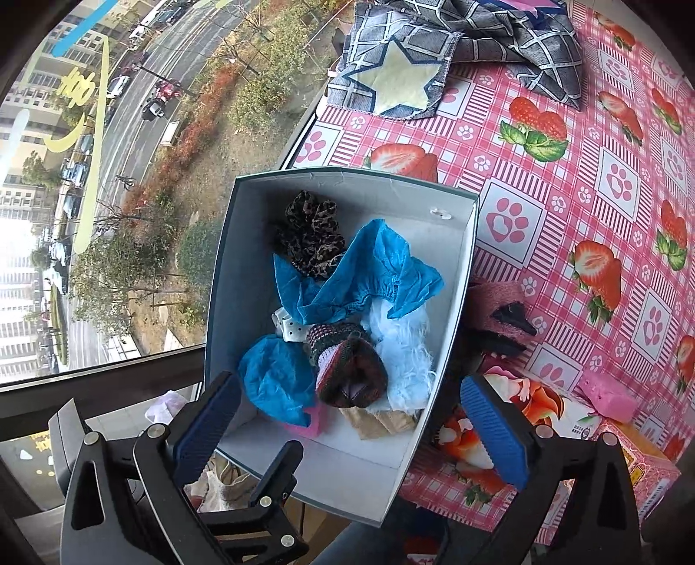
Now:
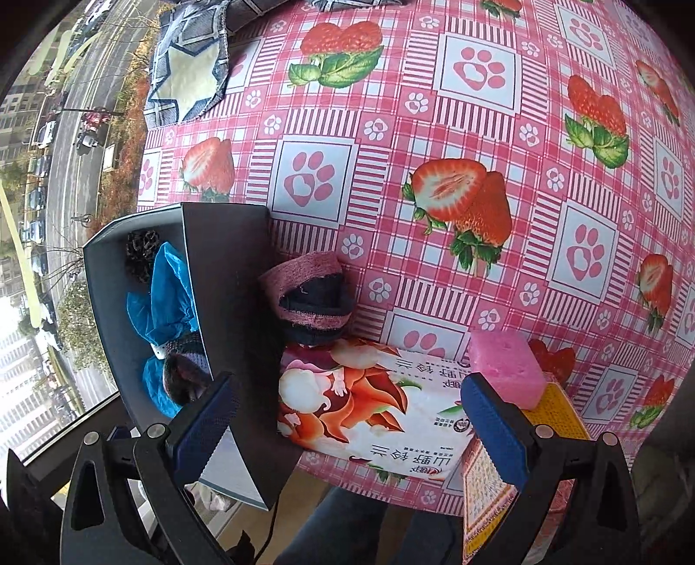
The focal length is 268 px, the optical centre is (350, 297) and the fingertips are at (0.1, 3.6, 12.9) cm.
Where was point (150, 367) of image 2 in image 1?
[267, 347]
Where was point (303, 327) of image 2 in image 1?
[507, 339]
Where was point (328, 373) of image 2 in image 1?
[519, 381]
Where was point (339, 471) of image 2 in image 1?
[429, 493]
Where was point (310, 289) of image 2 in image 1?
[514, 310]
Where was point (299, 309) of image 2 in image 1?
[510, 323]
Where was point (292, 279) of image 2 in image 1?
[504, 297]
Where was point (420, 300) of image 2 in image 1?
[561, 339]
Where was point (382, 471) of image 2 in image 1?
[473, 495]
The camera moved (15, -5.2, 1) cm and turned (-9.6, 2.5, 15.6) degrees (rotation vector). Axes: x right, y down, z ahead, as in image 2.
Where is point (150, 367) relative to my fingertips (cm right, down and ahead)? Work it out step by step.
Match in image 1: (267, 347)
Lens distortion: too large to triangulate
Estimated depth ≈ 23.7 cm
Right of the camera ≈ -23.0 cm
Down from the camera ≈ 8.1 cm
From the fingertips = (right, down, depth) - fingertips = (-23.0, 8.1, 23.7) - (0.1, 3.6, 12.9) = (-23.1, 4.5, 10.8) cm
Between the fingers? no
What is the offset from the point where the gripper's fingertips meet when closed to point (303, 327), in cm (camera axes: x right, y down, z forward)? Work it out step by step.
Match in image 1: (507, 339)
Lens distortion: too large to triangulate
Estimated depth ≈ 18.1 cm
Right of the camera = (x - centre x) · depth / focal length = (303 - 350) · 18.1 / 268 = -3.2 cm
Down from the camera = (y - centre y) · depth / focal length = (327 - 297) · 18.1 / 268 = 2.0 cm
From the fingertips = (right, down, depth) - fingertips = (-3.2, 2.0, 18.1) - (0.1, 3.6, 12.9) = (-3.3, -1.6, 5.2) cm
Between the fingers? no
